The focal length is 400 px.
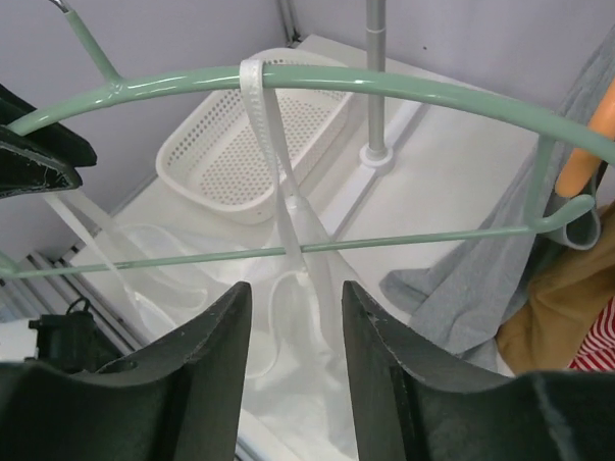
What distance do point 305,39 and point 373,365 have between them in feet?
3.26

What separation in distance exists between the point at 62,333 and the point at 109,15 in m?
0.50

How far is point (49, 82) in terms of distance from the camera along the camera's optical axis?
617 mm

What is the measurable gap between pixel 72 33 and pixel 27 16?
62 mm

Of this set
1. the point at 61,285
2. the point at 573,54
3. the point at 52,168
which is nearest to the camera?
the point at 52,168

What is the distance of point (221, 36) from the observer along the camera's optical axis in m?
0.82

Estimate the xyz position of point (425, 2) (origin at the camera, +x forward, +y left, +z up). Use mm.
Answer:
(697, -207, 399)

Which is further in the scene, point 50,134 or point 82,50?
point 82,50

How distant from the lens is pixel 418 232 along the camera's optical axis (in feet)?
2.00

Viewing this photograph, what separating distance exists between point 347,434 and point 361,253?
25.1cm

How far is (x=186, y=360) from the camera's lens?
2.97 inches

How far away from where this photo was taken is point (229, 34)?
83.5 cm

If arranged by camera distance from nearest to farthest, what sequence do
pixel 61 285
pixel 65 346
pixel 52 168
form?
pixel 52 168
pixel 65 346
pixel 61 285

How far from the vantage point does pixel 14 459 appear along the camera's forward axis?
0.03m

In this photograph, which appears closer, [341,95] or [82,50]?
[82,50]

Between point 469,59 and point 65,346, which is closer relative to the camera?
point 65,346

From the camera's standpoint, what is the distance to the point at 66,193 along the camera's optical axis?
19.9cm

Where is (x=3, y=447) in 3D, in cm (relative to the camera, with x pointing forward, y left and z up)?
(3.0, 2.3, -1.6)

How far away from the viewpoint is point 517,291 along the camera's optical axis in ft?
1.57

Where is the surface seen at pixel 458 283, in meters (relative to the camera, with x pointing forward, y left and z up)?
(0.509, -0.193, -0.067)

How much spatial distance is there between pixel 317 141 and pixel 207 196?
0.22 m

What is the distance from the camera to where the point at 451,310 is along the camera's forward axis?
0.50 metres

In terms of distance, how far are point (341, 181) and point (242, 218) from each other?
18.1 cm
